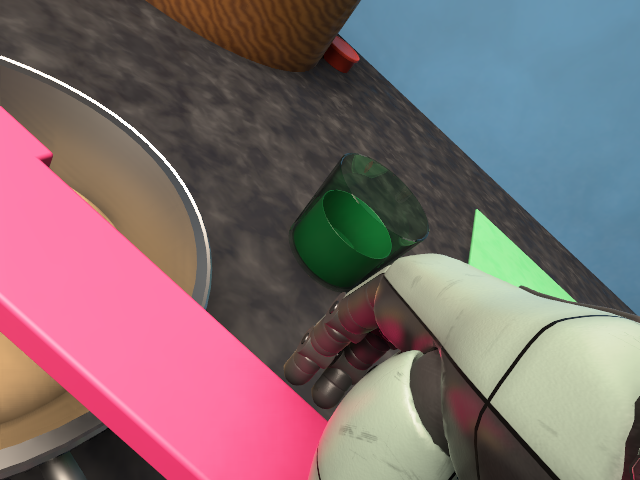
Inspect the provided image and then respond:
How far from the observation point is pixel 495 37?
168.3 cm

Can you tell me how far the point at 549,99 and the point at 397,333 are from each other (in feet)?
6.298

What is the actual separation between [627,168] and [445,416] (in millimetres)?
2062

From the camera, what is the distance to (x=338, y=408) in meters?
0.096

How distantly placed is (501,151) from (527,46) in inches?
16.35

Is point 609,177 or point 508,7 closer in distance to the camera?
point 508,7

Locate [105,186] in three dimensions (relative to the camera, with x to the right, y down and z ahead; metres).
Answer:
(-0.189, -0.047, 0.378)

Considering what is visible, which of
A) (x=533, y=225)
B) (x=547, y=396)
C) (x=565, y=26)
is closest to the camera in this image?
(x=547, y=396)

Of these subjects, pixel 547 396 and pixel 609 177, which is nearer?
pixel 547 396

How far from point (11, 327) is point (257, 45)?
839 millimetres

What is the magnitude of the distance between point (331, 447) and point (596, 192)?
2.069m

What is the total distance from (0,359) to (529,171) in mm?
1970

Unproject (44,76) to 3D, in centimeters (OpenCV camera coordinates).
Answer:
(-22.8, -13.5, 35.4)

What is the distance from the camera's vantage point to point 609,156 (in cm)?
171.9

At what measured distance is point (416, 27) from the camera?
1.765m

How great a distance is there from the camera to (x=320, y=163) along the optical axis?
79.0cm

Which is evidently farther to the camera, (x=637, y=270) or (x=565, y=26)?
(x=637, y=270)

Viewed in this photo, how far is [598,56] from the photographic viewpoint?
1.594m

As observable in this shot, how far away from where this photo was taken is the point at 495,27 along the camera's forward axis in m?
1.669

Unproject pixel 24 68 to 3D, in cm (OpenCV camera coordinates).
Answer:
(-23.9, -13.9, 34.7)

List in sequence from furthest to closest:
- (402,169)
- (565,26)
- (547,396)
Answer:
(565,26) > (402,169) > (547,396)

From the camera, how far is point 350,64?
1205 millimetres

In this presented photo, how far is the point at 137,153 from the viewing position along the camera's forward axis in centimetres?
37.2
